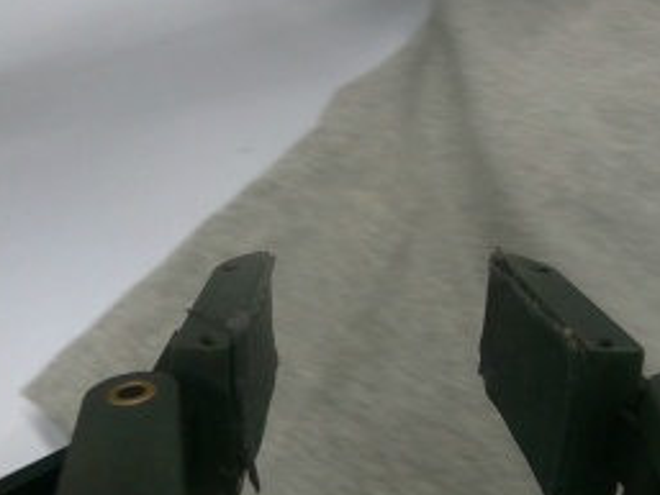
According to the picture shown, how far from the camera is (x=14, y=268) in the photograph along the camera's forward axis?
7.85 inches

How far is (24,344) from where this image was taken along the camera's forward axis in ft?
0.593

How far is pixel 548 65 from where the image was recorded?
23.0 cm

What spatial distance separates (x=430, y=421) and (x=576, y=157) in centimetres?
10.9

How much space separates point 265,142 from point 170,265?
0.215 feet

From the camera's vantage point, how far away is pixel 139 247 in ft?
0.657

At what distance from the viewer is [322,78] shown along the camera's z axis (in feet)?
0.812

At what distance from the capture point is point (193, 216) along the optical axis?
0.679 ft

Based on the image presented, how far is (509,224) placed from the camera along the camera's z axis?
188 millimetres

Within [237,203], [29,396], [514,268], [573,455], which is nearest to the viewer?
[573,455]

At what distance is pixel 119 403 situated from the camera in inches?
2.56

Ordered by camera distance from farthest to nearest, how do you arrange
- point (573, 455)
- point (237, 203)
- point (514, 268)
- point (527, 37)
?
point (527, 37) → point (237, 203) → point (514, 268) → point (573, 455)

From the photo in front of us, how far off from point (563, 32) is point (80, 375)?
234 millimetres

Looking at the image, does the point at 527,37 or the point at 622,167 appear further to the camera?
the point at 527,37

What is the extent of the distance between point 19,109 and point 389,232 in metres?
0.182

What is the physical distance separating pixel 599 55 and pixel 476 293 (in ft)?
0.417

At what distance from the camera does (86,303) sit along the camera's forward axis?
0.188m

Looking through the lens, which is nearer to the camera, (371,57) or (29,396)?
(29,396)

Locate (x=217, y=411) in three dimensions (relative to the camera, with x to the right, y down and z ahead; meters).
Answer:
(-0.015, 0.021, 0.072)

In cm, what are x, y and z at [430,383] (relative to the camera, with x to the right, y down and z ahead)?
(2.9, 3.9, 16.1)

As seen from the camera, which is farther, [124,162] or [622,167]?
[124,162]

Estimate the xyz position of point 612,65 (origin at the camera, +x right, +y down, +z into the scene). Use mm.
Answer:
(115, -74, 227)

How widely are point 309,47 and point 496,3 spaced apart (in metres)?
0.089
